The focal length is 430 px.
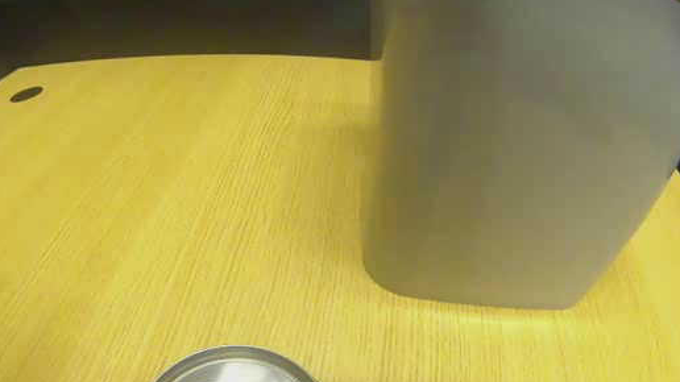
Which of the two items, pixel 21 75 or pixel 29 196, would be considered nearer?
pixel 29 196

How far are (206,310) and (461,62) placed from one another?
20.4 cm

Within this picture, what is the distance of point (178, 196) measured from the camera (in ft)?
1.03

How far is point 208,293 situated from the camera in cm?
24.2

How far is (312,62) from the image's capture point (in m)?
0.57

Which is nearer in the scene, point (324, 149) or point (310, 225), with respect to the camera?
point (310, 225)

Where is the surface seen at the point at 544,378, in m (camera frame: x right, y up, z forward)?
(0.137, -0.123, 0.217)

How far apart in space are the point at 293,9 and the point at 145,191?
0.39 metres

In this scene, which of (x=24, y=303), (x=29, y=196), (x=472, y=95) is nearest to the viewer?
(x=472, y=95)

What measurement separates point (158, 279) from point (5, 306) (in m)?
0.11

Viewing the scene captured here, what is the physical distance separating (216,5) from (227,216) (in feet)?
1.36

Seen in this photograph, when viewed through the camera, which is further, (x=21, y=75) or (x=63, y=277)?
(x=21, y=75)

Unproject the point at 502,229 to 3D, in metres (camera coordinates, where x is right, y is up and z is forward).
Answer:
(0.090, -0.021, 0.218)

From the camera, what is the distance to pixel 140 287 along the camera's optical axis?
0.779ft

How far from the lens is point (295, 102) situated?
46.6cm

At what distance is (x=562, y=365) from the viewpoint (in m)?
0.23

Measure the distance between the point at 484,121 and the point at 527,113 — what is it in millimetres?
21

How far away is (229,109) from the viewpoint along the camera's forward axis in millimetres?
438

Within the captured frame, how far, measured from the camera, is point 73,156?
0.35 metres

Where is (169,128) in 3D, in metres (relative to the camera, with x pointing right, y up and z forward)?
(-0.170, 0.076, 0.399)

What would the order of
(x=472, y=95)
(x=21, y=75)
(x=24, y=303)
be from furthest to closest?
(x=21, y=75) > (x=24, y=303) > (x=472, y=95)

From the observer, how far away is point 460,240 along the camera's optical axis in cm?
22.8

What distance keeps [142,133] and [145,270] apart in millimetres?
202
